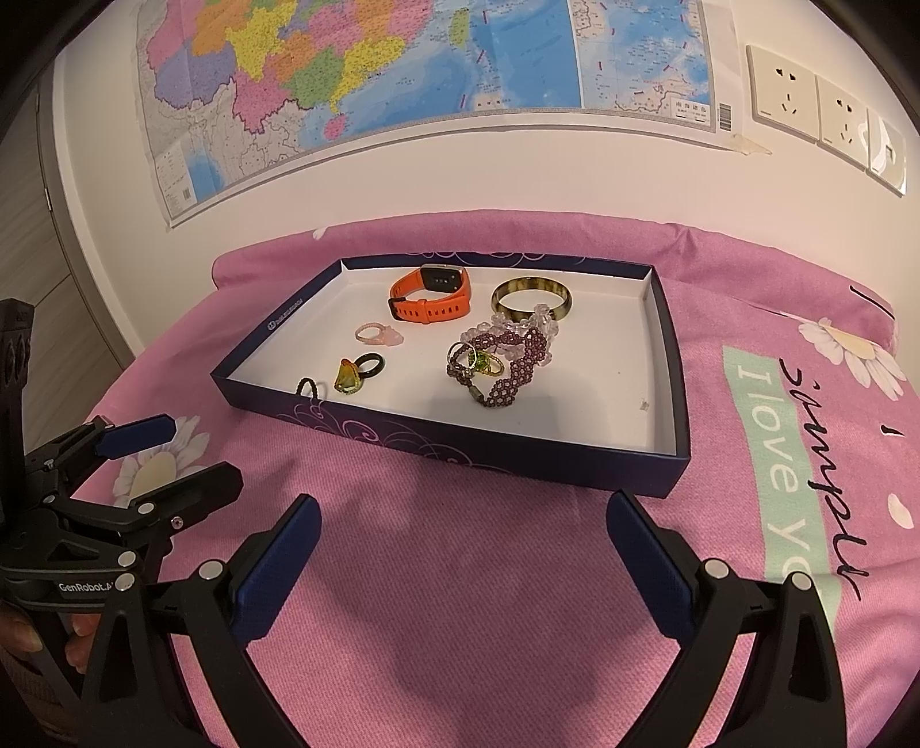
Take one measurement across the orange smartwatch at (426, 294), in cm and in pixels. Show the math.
Real size ≈ 6.4 cm
Opposite edges: (388, 299), (471, 290)
Size in the image = sqrt((471 - 388)^2 + (299 - 290)^2) = 83 px
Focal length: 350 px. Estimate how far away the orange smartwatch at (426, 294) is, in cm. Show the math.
Distance = focal length * real size / size in the image = 350 * 6.4 / 83 = 27.0 cm
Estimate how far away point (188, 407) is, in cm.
24.1
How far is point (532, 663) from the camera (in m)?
0.100
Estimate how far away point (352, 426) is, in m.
0.179
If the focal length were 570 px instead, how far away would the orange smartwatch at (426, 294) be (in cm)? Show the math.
Distance = focal length * real size / size in the image = 570 * 6.4 / 83 = 44.0 cm
